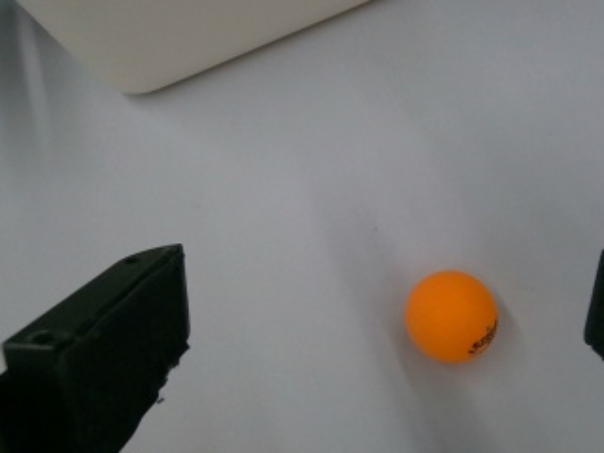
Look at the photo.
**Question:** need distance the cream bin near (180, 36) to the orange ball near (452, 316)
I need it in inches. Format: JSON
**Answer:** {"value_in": 8.5}

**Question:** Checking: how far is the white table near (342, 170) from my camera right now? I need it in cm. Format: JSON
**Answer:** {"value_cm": 24.0}

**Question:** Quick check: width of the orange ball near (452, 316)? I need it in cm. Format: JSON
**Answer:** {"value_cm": 3.9}

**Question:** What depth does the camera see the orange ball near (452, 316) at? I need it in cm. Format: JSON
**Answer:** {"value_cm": 16.7}

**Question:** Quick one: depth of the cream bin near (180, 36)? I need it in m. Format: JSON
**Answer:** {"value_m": 0.238}

